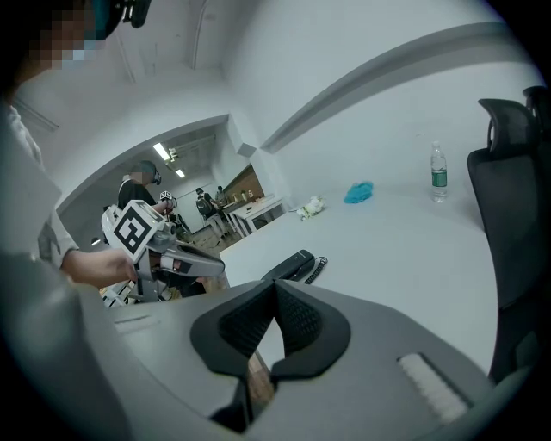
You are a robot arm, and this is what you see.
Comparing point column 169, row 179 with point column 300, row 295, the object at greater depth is point column 169, row 179.
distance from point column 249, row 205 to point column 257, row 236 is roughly one hundred thirty-three centimetres
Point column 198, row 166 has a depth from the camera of four hundred seventy-one centimetres.
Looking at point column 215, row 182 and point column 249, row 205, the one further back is point column 215, row 182.
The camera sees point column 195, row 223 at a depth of four hundred eighty-seven centimetres.
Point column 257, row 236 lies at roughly seventy-eight centimetres from the camera.
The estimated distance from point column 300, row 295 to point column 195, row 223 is five hundred eighty-two centimetres.
